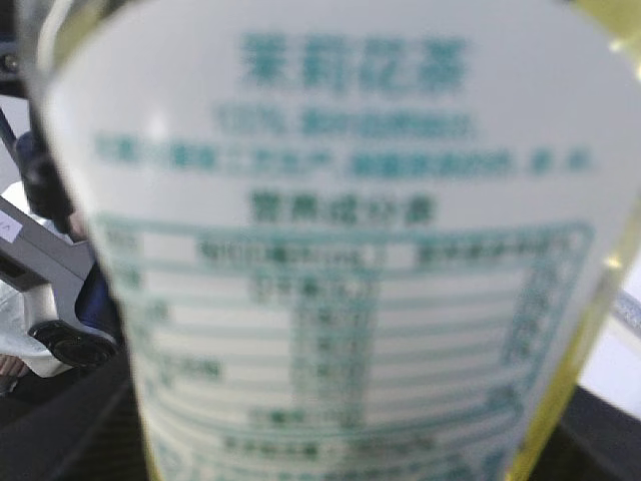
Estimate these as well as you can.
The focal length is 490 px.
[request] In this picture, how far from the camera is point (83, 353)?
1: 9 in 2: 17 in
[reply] 2: 17 in
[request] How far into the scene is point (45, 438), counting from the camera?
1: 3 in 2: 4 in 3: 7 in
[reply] 1: 3 in
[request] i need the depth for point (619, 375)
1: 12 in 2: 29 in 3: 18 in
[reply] 1: 12 in
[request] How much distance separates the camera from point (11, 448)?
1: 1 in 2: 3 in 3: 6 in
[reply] 2: 3 in
